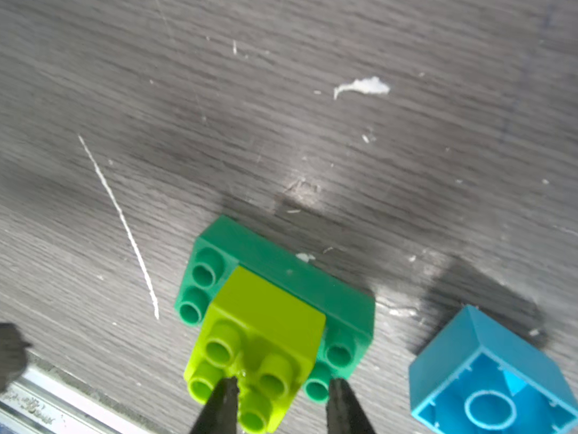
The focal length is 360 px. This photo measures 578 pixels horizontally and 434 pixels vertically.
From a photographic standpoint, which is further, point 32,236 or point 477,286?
point 32,236

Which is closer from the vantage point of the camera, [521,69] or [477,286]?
[521,69]

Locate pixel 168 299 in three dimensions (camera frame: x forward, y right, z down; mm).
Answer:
(157, -52, 32)

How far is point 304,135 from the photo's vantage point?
4.45 inches

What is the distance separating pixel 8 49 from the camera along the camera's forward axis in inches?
5.22

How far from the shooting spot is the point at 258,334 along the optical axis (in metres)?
0.100

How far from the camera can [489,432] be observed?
0.114m

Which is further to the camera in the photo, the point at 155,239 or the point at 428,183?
the point at 155,239

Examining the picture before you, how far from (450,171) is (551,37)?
0.128 ft

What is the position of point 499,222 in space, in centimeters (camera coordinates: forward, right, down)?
(10.7, 6.2, 0.1)

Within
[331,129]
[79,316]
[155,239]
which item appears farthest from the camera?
[79,316]

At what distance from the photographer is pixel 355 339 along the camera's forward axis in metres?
0.113

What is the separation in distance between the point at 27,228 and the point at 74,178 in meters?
0.042

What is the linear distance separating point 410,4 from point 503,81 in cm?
3.1

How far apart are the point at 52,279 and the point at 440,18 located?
0.189 m

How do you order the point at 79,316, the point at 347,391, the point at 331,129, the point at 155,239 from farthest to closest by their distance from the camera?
the point at 79,316 > the point at 155,239 > the point at 331,129 > the point at 347,391

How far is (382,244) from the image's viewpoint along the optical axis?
12.0cm

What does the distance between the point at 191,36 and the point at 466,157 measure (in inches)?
3.60

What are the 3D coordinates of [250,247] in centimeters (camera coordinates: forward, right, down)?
(12.3, -1.3, 0.9)

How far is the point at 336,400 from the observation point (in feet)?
0.281

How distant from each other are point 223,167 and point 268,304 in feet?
0.155

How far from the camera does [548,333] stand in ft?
0.377

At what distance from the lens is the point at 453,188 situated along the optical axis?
0.107 metres
